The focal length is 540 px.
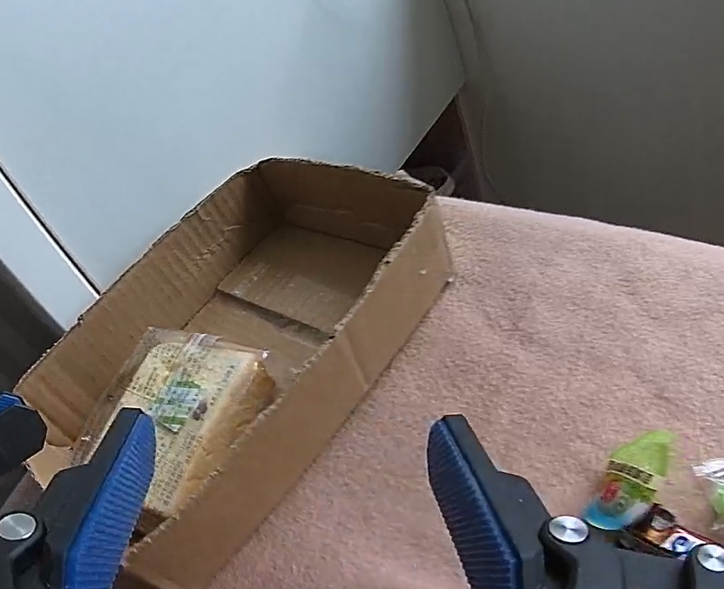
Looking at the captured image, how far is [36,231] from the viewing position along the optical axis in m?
0.313

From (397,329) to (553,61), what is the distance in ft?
1.871

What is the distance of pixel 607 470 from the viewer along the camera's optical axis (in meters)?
0.216

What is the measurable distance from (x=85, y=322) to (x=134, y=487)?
0.261m

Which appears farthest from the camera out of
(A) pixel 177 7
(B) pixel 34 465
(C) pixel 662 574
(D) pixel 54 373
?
(A) pixel 177 7

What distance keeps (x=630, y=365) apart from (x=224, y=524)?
0.217m

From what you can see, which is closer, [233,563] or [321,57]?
[233,563]

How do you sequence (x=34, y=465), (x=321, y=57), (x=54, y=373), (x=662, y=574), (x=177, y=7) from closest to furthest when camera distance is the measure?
1. (x=662, y=574)
2. (x=34, y=465)
3. (x=54, y=373)
4. (x=177, y=7)
5. (x=321, y=57)

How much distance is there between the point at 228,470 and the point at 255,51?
0.377m

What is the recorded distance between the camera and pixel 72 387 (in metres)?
0.320

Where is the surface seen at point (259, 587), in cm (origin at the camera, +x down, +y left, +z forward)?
(14.3, 4.5, 23.0)

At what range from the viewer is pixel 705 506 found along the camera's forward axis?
7.62 inches

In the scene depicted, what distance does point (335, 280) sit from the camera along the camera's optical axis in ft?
1.181

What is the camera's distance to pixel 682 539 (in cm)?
17.7

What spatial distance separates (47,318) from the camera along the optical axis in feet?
1.105

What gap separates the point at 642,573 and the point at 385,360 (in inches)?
9.04

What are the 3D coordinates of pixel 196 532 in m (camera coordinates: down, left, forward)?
(0.107, 0.070, 0.215)

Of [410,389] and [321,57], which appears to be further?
[321,57]

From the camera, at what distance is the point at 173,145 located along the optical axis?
1.315 feet

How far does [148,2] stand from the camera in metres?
0.348

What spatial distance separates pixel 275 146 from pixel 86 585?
0.469 metres

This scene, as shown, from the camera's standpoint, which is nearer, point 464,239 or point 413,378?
point 413,378

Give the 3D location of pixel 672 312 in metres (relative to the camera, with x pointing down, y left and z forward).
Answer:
(0.011, -0.176, 0.267)
